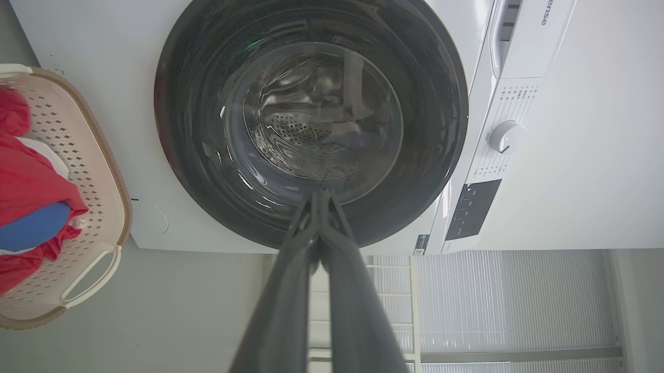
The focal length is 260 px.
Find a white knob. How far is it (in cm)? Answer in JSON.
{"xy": [505, 137], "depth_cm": 43.7}
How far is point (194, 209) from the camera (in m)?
0.546
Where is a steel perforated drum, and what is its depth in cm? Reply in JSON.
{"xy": [304, 135], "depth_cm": 49.4}
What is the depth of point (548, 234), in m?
0.648
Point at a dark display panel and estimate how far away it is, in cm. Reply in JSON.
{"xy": [472, 210], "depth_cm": 54.2}
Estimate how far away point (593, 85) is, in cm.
41.2
